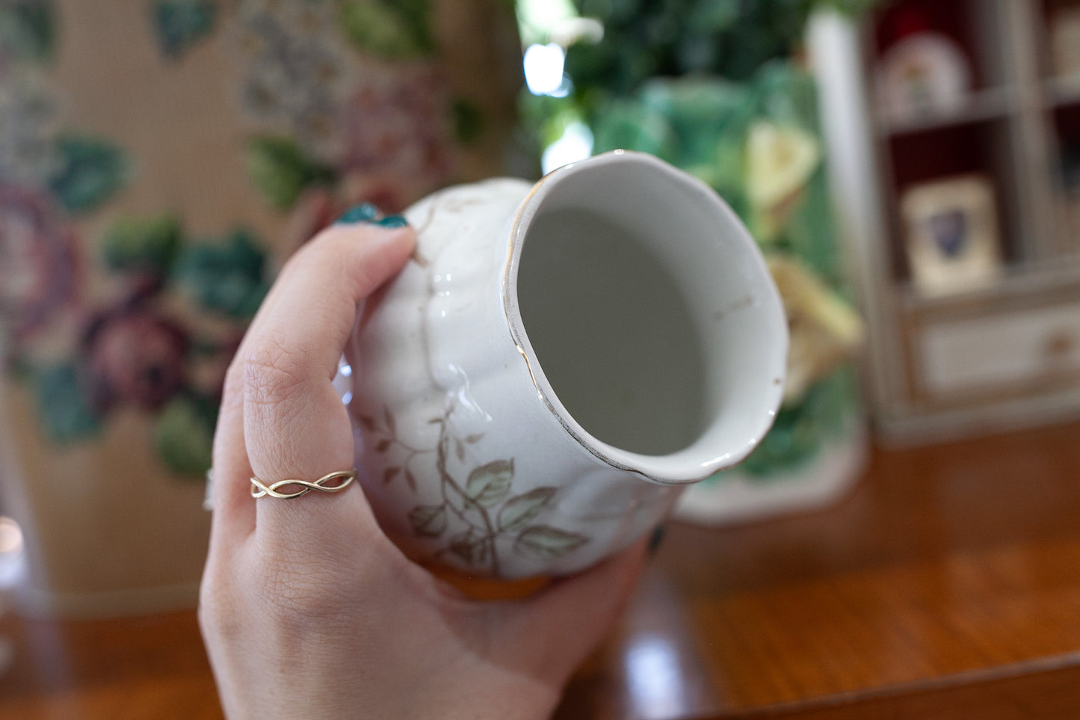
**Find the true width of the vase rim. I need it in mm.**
55 millimeters

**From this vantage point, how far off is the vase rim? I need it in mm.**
171 millimeters

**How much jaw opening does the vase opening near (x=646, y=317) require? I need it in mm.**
65 millimeters

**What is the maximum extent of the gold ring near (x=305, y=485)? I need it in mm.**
18 millimeters

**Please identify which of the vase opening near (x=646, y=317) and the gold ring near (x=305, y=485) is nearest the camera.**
the gold ring

